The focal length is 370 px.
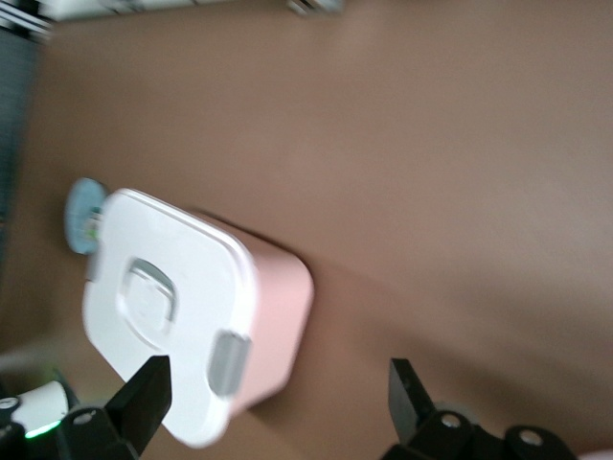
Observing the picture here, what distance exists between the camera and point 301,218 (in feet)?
1.695

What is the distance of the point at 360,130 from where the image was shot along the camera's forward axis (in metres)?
0.469

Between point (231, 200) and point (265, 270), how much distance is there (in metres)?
0.243

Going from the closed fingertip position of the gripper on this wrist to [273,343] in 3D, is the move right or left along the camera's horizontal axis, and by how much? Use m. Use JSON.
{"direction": "left", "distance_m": 0.030}

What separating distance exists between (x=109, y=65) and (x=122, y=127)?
0.194 metres

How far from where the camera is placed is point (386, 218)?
1.444ft

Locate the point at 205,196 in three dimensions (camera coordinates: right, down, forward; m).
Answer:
(-0.180, -0.061, 0.647)

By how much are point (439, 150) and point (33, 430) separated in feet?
3.422

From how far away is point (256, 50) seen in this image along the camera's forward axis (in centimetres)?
59.5

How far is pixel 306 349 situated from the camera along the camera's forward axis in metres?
0.498

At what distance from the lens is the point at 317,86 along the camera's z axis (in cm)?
51.5

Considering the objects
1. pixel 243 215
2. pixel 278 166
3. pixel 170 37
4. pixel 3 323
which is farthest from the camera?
pixel 3 323

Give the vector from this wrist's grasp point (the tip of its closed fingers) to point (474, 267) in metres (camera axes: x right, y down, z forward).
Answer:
(0.180, -0.023, 0.214)

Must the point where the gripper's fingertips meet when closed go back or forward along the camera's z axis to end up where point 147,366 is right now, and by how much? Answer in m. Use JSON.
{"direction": "back", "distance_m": 0.027}

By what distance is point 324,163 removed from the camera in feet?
1.639

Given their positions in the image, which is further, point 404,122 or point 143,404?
point 404,122

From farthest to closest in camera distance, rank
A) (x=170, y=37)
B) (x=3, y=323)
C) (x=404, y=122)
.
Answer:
(x=3, y=323), (x=170, y=37), (x=404, y=122)

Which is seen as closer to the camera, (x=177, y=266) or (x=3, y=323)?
(x=177, y=266)

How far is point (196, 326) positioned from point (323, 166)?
0.257m

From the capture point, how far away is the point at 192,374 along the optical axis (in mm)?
400

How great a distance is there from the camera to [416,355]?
409mm

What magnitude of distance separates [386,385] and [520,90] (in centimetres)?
34.5

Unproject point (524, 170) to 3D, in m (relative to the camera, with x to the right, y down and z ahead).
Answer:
(0.209, -0.060, 0.356)

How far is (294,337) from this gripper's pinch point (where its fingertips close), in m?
0.327

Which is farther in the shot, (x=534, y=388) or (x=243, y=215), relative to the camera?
(x=243, y=215)

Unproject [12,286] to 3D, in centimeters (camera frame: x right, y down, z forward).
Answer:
(-100.6, 18.4, 124.7)

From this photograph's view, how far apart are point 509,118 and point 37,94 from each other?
144.4cm
